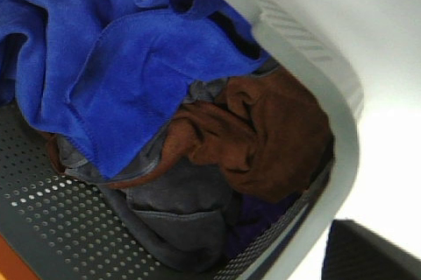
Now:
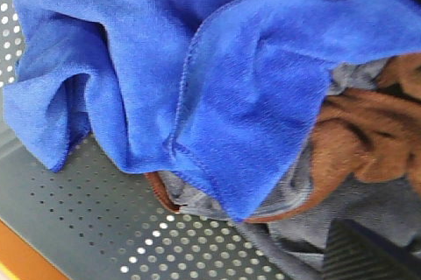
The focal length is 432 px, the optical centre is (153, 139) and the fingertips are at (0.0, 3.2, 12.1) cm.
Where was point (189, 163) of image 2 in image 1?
[82, 132]
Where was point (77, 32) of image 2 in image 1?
[26, 12]
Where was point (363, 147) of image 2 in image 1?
[197, 138]
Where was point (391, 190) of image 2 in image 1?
[208, 171]
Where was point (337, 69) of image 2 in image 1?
[193, 85]
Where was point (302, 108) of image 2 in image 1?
[166, 105]
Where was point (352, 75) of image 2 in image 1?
[201, 92]
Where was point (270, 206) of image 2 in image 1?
[130, 173]
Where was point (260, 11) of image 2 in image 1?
[152, 32]
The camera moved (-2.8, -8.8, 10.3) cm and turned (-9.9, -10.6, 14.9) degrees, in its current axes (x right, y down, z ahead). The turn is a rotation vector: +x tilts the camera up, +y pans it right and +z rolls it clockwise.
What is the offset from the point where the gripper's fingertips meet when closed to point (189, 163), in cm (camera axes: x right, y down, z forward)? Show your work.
Same point in image 1: (82, 132)
Lens distortion: small
Without the rotation = (82, 132) rotated by (9.9, 10.6, -14.9) degrees = (152, 66)
Shift in y = 66 − 163 = -97 px
Pixels from centre = 66 − 139 = -73 px
Depth = (focal length × move down − pixels from centre × move ahead) ÷ shift = (432 × (-8.8) − (-73) × 10.3) ÷ (-97) = (-3801.6 − (-751.9)) ÷ (-97) = -3049.7 ÷ (-97) = 31.4 cm
Right of the camera = (x − centre x) × depth ÷ focal length = (189 − 153) × 31.4 ÷ 432 = 2.6 cm
Down from the camera = (y − centre y) × depth ÷ focal length = (163 − 139) × 31.4 ÷ 432 = 1.7 cm
Offset = (right, down, depth) − fingertips = (2.6, 1.7, 31.4) − (0.0, 3.2, 12.1) = (2.6, -1.5, 19.3) cm
Between the fingers? no
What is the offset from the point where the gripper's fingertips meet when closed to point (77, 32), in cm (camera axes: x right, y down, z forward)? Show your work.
Same point in image 1: (26, 12)
Lens distortion: small
Without the rotation = (26, 12) rotated by (9.9, 10.6, -14.9) degrees = (65, -37)
Shift in y = -37 − 32 = -69 px
Pixels from centre = -37 − 139 = -176 px
Depth = (focal length × move down − pixels from centre × move ahead) ÷ shift = (432 × (-8.8) − (-176) × 10.3) ÷ (-69) = (-3801.6 − (-1812.8)) ÷ (-69) = -1988.8 ÷ (-69) = 28.8 cm
Right of the camera = (x − centre x) × depth ÷ focal length = (77 − 153) × 28.8 ÷ 432 = -5.1 cm
Down from the camera = (y − centre y) × depth ÷ focal length = (32 − 139) × 28.8 ÷ 432 = -7.1 cm
Offset = (right, down, depth) − fingertips = (-5.1, -7.1, 28.8) − (0.0, 3.2, 12.1) = (-5.1, -10.3, 16.7) cm
Between the fingers? no
